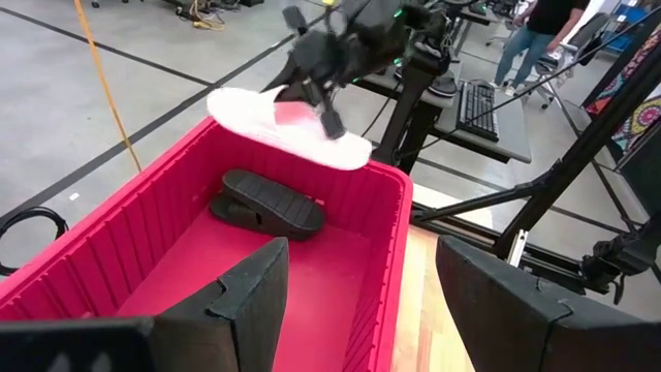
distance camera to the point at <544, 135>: 364 cm
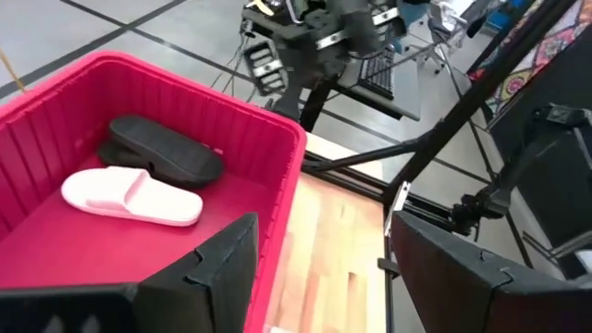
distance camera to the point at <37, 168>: 50 cm
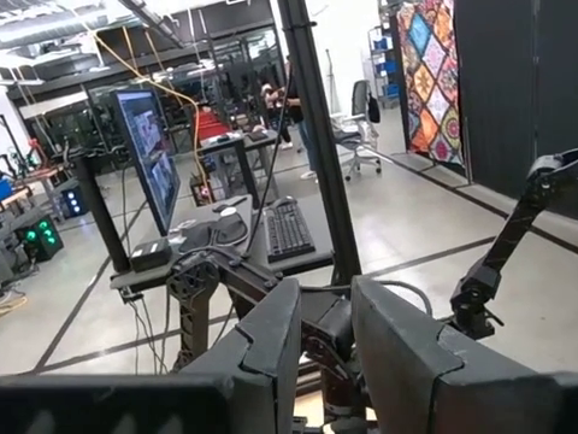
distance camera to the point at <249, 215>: 149 cm
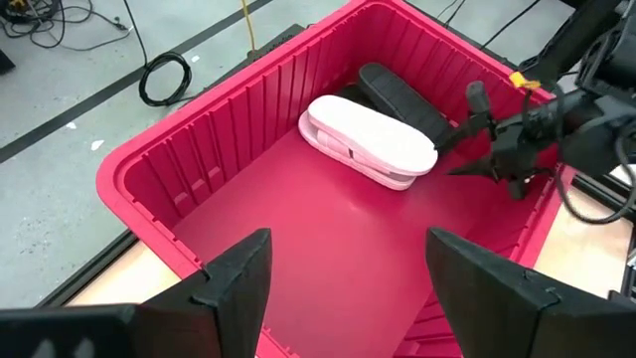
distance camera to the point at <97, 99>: 162 cm
